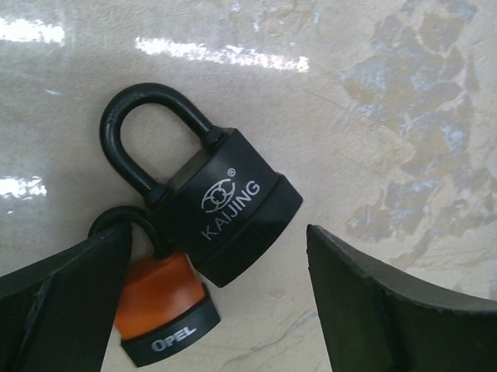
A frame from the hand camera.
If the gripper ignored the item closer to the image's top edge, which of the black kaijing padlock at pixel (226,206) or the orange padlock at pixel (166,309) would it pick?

the orange padlock

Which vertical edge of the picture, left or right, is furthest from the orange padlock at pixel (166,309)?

right

